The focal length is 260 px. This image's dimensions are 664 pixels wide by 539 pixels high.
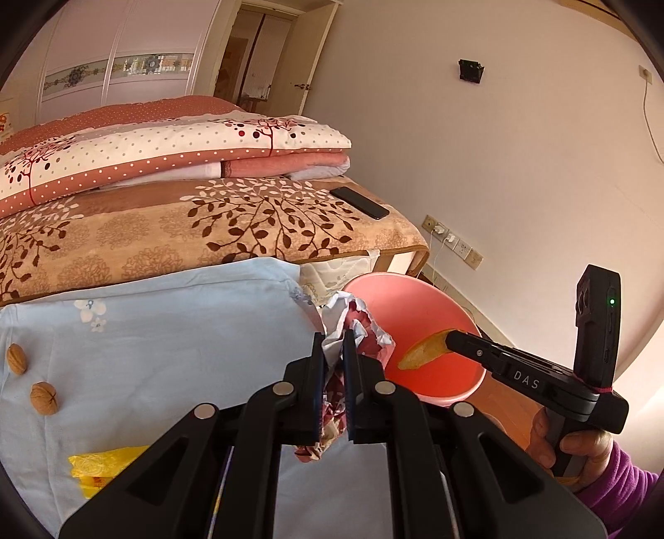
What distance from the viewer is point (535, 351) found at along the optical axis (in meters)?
0.99

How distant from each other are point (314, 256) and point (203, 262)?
199 mm

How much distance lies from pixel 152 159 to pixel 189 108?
36.83 inches

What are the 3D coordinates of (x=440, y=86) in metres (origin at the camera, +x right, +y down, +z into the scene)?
(0.651, -1.133, 1.133)

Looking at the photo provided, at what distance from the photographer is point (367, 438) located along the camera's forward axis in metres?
0.07

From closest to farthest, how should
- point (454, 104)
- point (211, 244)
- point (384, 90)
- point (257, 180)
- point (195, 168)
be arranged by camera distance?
point (211, 244), point (195, 168), point (257, 180), point (454, 104), point (384, 90)

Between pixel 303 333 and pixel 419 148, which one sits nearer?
pixel 303 333

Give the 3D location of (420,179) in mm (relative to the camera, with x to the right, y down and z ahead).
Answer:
(533, -578, 1431)

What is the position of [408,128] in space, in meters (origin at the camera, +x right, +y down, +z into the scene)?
(0.483, -0.932, 1.407)

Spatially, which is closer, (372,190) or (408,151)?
(408,151)

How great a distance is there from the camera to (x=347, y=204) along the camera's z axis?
618 mm

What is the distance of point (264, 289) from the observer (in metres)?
0.33

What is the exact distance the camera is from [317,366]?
0.09 meters

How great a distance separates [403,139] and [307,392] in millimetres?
1718

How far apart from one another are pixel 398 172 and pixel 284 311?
150.4cm

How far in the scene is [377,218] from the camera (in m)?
0.60

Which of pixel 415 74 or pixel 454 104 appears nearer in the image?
pixel 454 104

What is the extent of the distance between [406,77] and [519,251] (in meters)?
1.32

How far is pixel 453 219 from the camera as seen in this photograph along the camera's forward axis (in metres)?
1.30

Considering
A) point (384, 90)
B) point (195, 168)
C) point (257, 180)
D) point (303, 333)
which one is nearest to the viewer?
point (303, 333)

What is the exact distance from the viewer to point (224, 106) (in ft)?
3.49

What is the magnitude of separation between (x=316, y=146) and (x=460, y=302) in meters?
1.15

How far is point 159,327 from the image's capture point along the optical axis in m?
0.24
